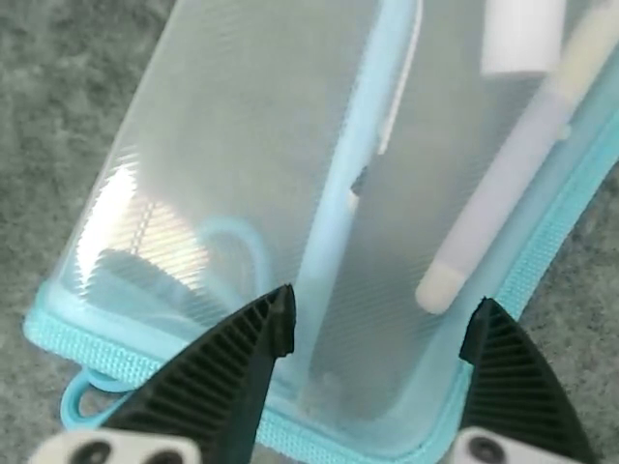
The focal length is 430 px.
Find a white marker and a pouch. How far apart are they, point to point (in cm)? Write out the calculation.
White marker: at (502, 193), depth ≈ 14.0 cm
Pouch: at (222, 164), depth ≈ 13.3 cm
Difference in the image plane ≈ 8.8 cm
Depth difference = 14.0 - 13.3 = 0.7 cm
Straight-line distance = √(difference in the image plane² + depth difference²) = √(8.8² + 0.7²) = 8.8 cm
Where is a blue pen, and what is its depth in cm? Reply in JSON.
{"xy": [338, 212], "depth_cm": 13.8}
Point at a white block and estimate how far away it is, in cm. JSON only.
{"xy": [523, 34], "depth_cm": 13.0}
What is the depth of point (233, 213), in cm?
13.6
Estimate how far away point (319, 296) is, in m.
0.144
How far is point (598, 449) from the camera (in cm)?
16.5
